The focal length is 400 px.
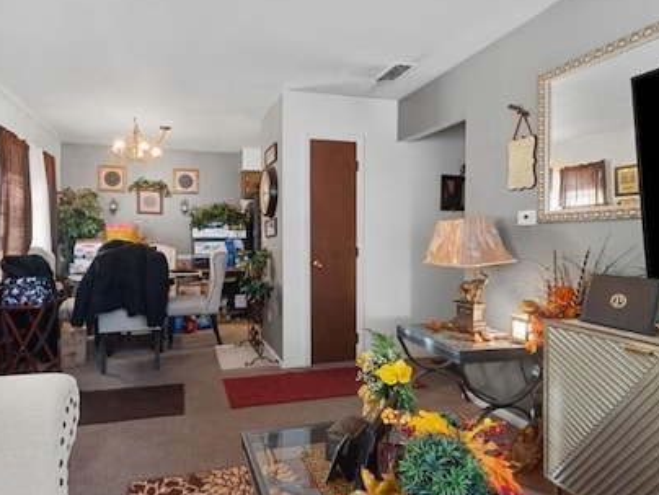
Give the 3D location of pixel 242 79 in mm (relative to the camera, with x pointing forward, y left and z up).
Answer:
(3215, 740, 1380)

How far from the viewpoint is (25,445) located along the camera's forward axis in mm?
995

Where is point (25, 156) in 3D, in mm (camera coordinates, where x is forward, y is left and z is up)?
(3579, 3026, 906)

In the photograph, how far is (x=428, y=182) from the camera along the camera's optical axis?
400cm

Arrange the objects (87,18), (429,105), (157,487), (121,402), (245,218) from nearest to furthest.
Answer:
(157,487)
(87,18)
(121,402)
(429,105)
(245,218)

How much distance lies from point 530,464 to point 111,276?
310 centimetres

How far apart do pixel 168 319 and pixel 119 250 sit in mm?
1207

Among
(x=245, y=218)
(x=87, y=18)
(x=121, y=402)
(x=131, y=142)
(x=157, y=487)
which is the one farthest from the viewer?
(x=245, y=218)

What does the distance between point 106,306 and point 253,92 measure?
226cm

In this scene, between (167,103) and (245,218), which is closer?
(167,103)

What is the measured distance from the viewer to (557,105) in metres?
2.31

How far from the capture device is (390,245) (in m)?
3.88

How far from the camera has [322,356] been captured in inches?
145

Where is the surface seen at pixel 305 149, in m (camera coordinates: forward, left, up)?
(3.57, 0.24, 0.87)

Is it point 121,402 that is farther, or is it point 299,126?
point 299,126

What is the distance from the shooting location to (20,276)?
2.78 meters

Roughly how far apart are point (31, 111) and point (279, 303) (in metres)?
3.27

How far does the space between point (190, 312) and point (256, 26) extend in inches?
107

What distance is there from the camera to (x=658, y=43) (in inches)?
74.3

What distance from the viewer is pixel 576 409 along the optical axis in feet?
5.70

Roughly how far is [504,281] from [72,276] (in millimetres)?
4519

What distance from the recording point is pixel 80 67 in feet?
9.22
